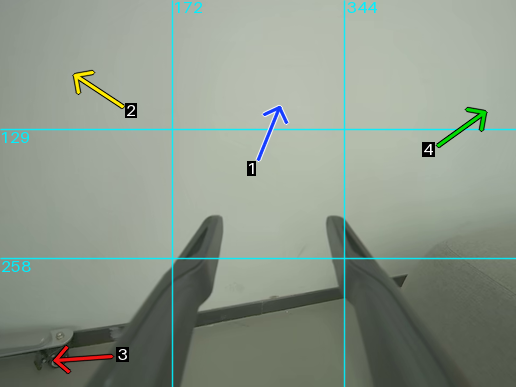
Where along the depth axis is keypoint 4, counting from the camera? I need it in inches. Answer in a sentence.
Keypoint 4 is at a depth of 24.8 in.
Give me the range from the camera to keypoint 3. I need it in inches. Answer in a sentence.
The z-distance from the camera to keypoint 3 is 22.8 in.
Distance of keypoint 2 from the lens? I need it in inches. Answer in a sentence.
Looking through the camera, keypoint 2 is about 17.3 in away.
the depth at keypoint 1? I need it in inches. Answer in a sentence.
Keypoint 1 appears at a camera distance of 20.7 in.
